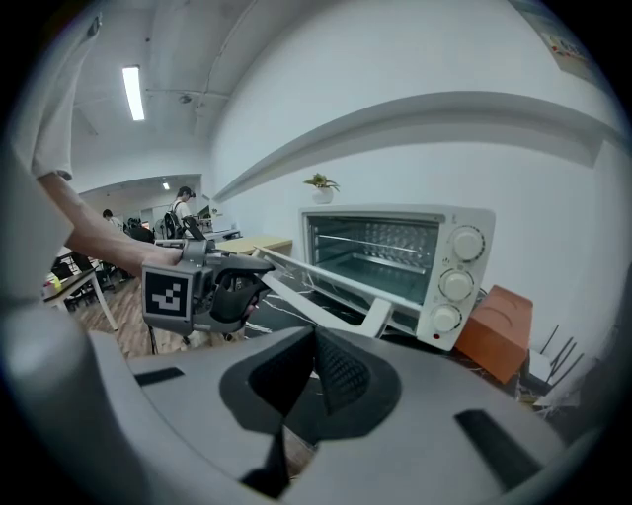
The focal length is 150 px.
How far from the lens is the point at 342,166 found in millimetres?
845

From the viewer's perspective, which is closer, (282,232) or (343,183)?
(343,183)

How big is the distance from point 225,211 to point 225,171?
978 millimetres

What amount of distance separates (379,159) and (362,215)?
0.64 meters

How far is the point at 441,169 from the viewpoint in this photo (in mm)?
503

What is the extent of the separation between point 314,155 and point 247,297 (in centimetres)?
108.7

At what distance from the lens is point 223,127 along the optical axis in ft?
5.99

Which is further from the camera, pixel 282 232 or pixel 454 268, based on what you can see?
pixel 282 232

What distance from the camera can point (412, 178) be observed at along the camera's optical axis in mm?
606

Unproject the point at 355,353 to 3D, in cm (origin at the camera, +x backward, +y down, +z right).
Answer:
(-6.6, 5.1, 1.9)

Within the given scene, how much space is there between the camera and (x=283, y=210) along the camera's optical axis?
4.436 ft

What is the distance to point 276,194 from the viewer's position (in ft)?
4.52

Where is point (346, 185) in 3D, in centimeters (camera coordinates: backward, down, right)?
(-86.5, -41.9, 17.2)

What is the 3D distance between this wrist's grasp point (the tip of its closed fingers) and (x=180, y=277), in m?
0.13

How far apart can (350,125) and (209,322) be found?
1.02m

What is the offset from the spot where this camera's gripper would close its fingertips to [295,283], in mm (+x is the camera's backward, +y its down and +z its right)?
(-438, 59, -77)

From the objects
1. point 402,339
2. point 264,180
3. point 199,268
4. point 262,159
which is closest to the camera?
point 199,268

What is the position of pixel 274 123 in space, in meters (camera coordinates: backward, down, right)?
(-0.959, -1.061, -0.361)

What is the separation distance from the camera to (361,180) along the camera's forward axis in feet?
2.58

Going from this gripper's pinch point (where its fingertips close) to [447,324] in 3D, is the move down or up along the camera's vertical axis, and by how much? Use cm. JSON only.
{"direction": "down", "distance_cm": 6.4}

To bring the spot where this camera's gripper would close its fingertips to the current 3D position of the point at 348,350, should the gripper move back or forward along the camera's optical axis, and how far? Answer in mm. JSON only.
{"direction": "back", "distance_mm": 37}

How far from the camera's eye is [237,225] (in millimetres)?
2346

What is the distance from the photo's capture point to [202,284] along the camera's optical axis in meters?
0.14

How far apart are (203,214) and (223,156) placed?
2082mm

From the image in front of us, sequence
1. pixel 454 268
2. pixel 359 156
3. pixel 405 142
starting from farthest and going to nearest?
pixel 359 156 > pixel 405 142 > pixel 454 268

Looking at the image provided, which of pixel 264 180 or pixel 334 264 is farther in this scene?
pixel 264 180

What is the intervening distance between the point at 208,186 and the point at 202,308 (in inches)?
162.45
